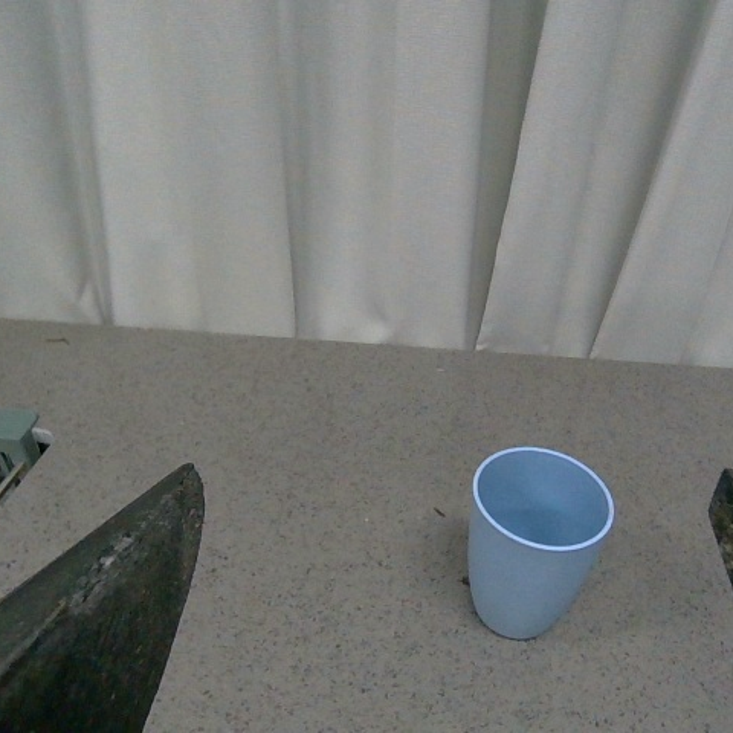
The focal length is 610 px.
> What's the minimum gripper opening that fits around the blue cup at pixel <541, 504>?
0.071 metres
> I'm curious how long the blue cup at pixel <541, 504> is.
0.115 metres
